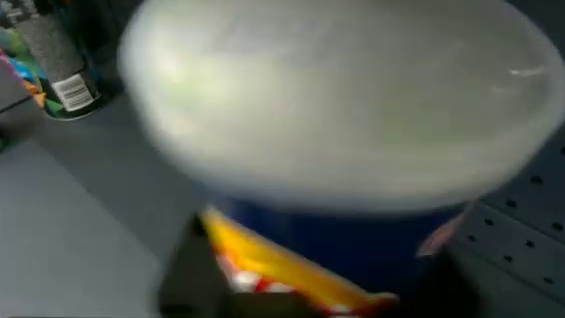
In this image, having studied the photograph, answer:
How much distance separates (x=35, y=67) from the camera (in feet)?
0.869

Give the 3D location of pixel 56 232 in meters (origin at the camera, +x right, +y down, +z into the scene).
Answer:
(-0.165, 0.054, 0.234)

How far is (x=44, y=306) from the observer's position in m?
0.201

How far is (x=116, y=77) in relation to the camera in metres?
0.359

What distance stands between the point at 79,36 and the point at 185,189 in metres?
0.171

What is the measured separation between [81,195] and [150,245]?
7.8 centimetres

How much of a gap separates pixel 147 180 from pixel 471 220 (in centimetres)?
24.8

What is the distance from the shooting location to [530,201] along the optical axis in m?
0.200

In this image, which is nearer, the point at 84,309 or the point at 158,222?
the point at 84,309

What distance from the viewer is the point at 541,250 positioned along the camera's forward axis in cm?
21.3

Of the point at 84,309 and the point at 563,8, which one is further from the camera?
the point at 84,309

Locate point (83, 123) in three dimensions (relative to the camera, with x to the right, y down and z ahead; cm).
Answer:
(-19.4, -3.5, 31.1)

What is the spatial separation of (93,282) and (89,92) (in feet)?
0.600

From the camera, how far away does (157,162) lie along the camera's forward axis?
28.4cm

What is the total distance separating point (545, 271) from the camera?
0.219 meters

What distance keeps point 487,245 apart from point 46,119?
15.62 inches

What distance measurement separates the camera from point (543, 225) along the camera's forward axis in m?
0.204

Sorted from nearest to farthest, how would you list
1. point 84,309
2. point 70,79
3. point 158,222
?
point 84,309
point 158,222
point 70,79

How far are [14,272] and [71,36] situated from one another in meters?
0.191

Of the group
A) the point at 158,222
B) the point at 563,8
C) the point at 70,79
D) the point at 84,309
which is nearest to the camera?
the point at 563,8

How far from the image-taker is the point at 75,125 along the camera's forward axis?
12.14 inches

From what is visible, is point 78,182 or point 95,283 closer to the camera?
point 95,283

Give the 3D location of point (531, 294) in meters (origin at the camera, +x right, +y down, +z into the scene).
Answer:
(0.167, 0.091, 0.227)
